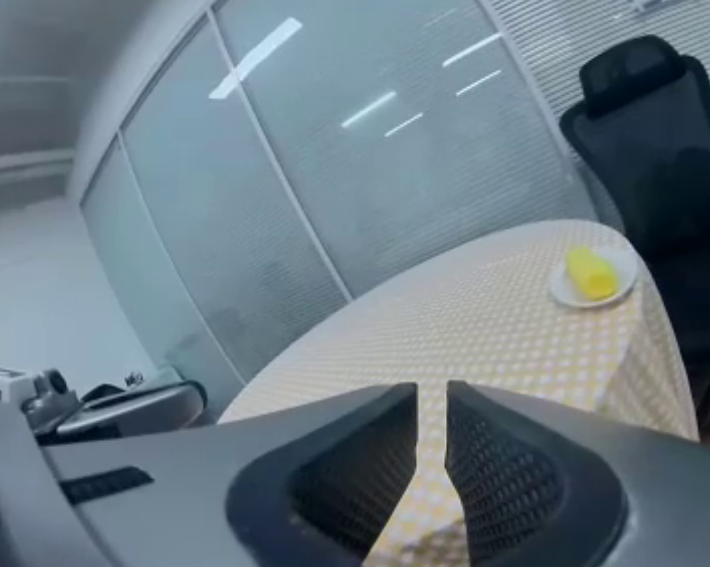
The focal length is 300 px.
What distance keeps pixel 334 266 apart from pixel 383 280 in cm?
23.6

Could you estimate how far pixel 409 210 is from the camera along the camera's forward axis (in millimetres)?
1170

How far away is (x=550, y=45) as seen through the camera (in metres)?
0.713

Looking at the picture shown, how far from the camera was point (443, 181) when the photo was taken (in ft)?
3.514

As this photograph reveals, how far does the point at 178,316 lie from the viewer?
6.939 ft

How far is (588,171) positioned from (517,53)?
0.512 meters

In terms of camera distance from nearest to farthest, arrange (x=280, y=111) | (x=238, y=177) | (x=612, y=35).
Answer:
(x=612, y=35), (x=280, y=111), (x=238, y=177)

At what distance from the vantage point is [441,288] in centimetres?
73.7

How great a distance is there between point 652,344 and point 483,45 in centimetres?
110.7

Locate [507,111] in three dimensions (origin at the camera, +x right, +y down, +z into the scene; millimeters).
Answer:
(527, -612, 874)

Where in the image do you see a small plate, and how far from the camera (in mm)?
[622,268], 311 mm

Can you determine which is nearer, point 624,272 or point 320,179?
point 624,272

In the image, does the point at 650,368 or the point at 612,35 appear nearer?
the point at 650,368

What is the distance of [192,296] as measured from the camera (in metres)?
1.953

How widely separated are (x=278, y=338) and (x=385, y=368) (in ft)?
4.333

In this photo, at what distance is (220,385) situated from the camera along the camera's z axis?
87.16 inches

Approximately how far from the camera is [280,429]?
7.8 cm

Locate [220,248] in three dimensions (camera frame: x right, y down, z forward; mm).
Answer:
(-752, -179, 1682)
